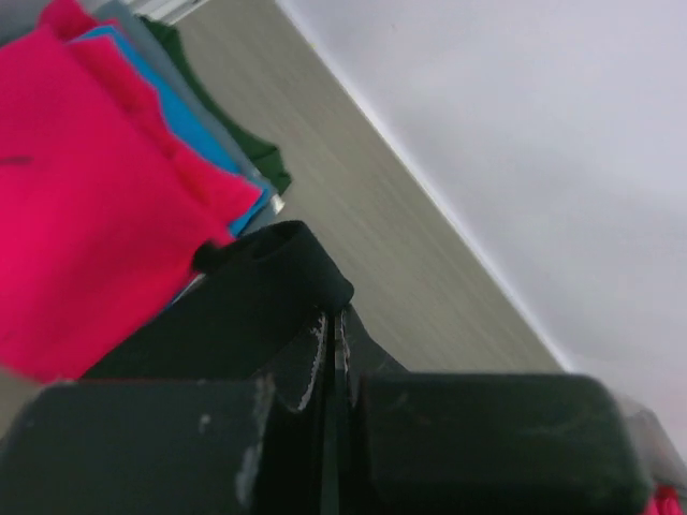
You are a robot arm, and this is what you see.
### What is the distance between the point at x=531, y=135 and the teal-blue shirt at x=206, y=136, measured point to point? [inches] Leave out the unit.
13.5

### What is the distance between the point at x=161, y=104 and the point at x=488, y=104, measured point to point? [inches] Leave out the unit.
13.2

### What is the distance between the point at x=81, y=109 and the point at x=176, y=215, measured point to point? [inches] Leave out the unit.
3.9

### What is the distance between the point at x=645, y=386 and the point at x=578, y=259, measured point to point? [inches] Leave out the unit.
11.2

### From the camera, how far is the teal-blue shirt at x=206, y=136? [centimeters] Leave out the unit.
40.6

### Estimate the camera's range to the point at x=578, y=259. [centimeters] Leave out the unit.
54.7

